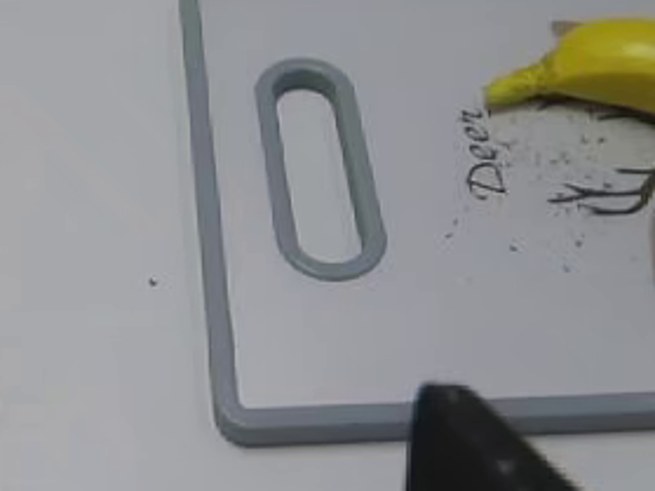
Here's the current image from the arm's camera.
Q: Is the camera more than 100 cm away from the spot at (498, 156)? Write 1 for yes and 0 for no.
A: 0
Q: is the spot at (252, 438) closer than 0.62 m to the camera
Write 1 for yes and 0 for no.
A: 1
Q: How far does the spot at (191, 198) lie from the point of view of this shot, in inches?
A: 18 in
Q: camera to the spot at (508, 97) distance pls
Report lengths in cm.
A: 48 cm
